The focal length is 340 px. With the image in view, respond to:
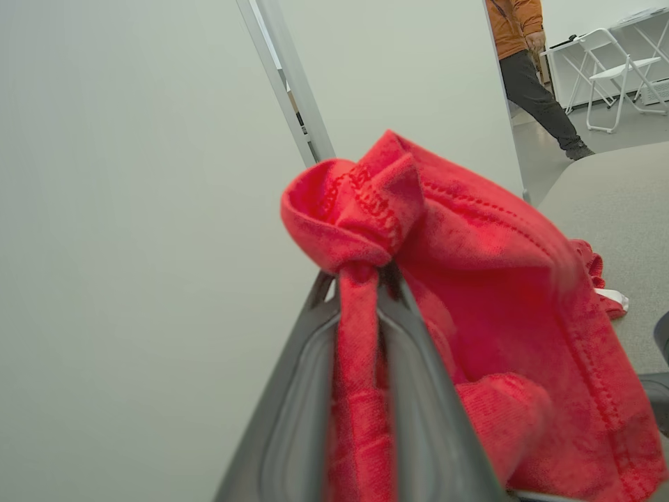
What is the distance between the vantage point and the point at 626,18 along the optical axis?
7.746ft

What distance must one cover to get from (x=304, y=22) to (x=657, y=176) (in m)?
0.87

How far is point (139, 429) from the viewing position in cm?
51.0

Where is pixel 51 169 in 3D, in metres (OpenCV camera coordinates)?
(-0.369, -0.107, 0.445)

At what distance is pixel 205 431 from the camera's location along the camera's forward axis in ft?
1.87

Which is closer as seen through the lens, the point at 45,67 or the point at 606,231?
the point at 45,67

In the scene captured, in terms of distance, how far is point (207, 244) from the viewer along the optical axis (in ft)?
1.90

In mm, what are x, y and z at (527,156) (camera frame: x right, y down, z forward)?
(1507, -742, 2568)

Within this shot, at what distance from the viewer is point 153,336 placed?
52.7 cm

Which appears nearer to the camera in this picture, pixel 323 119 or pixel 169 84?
pixel 169 84

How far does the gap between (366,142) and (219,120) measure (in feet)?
1.15

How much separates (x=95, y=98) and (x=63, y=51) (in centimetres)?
6.4

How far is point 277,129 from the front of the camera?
662 millimetres

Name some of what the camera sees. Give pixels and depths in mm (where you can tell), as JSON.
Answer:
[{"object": "white folding chair", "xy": [613, 70], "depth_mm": 2104}, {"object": "person", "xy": [538, 90]}, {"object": "red garment", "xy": [495, 278]}]

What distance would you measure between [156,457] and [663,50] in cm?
364.9

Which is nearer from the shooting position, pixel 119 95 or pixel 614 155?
pixel 119 95

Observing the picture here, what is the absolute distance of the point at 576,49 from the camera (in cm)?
264.5

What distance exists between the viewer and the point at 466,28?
3.573 ft
